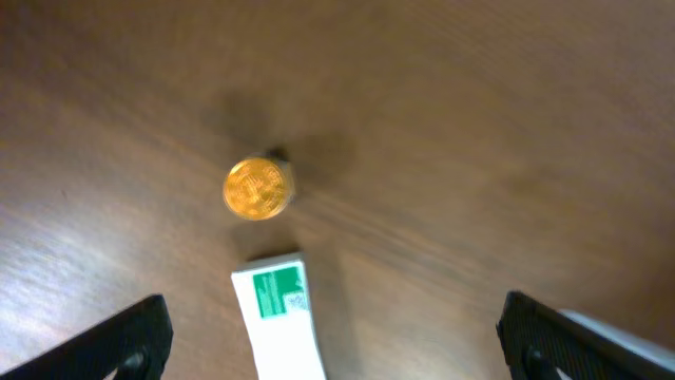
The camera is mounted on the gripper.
> is the spot at column 442, row 319 closer than 70 cm to the camera
Format: JSON
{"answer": true}
> Estimate depth: the spot at column 407, row 168. (Unit: cm) Format: JSON
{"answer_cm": 26.8}
> Is the separation between the spot at column 156, row 79 and the camera under 10 cm? Format: JSON
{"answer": false}
> Is the spot at column 407, row 325 in excess of 50 cm from the lens? Format: JSON
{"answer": false}
> Find the depth of the spot at column 239, row 74. (Unit: cm) Format: JSON
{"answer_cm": 25.9}
> From the camera, how far is the spot at column 460, row 325? (Unit: cm) Format: JSON
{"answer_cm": 28.1}
> How far does the spot at column 451, row 289 lie from the point of view of this shot? (Unit: cm) Format: JSON
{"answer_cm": 27.8}
